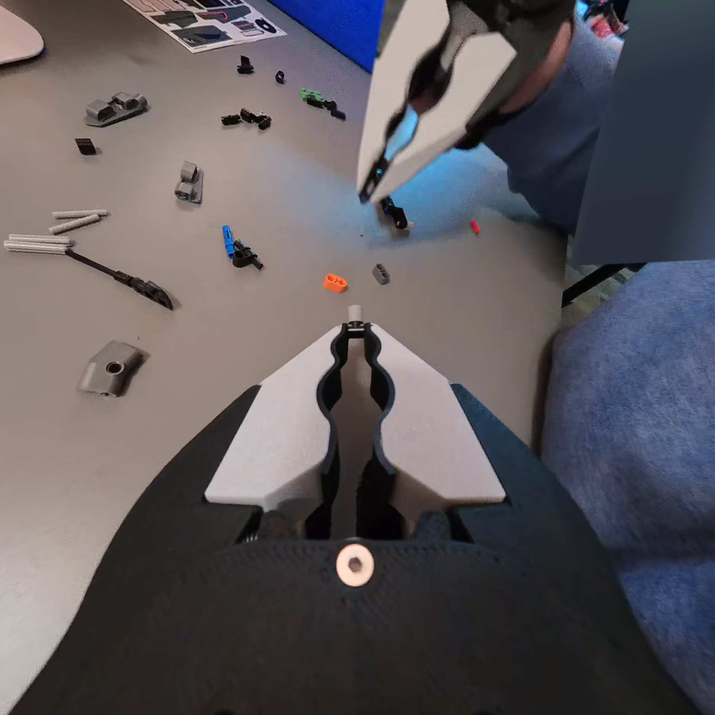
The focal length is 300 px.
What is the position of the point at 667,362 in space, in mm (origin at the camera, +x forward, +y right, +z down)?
(179, 185, 3)

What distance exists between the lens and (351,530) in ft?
0.50

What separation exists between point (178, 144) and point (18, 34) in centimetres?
12.2

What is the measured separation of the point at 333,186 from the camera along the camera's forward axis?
0.27m

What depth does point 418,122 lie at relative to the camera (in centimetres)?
16.9

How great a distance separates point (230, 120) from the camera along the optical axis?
24.9 centimetres

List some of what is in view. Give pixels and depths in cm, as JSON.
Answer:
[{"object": "blue pin", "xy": [227, 241], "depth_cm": 19.6}, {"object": "sticker sheet", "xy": [209, 23], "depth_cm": 30.5}, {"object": "black connector", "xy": [245, 257], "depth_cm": 19.1}, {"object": "blue chair", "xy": [638, 425], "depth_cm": 17.1}, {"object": "red pin", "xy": [475, 227], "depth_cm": 31.7}, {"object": "desk", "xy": [270, 348], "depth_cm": 18.0}]

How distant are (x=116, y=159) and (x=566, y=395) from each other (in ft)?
1.15

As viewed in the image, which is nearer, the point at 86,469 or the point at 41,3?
the point at 86,469

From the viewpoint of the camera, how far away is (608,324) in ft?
0.75

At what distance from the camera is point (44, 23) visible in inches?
8.87

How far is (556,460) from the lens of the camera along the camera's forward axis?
0.651 feet

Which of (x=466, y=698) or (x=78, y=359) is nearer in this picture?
(x=466, y=698)

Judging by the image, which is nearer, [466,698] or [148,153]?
[466,698]

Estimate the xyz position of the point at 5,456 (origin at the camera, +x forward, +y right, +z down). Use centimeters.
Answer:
(11.9, -14.0, 3.9)

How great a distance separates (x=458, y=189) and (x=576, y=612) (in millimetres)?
387

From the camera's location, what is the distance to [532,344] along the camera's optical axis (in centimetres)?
27.2

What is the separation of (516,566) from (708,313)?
23.1 cm
